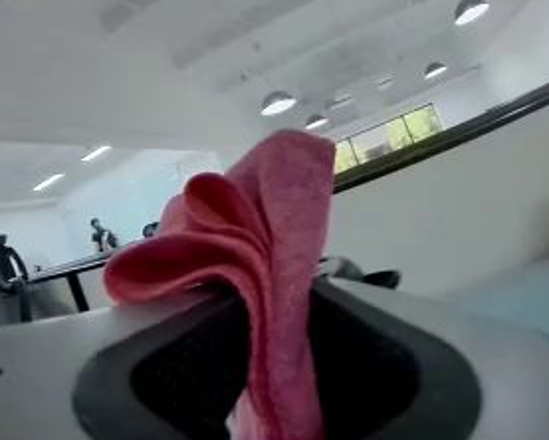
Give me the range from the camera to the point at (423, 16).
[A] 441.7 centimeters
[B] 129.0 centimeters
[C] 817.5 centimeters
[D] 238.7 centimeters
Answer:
A
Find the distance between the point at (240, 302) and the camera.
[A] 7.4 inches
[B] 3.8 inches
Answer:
B
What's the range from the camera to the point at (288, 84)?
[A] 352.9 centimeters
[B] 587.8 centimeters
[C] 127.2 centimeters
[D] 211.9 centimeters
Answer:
B
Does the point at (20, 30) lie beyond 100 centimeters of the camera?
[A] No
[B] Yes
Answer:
B
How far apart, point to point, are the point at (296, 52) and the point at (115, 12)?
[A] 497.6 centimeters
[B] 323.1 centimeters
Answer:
B
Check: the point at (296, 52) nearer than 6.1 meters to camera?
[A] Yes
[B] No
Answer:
A
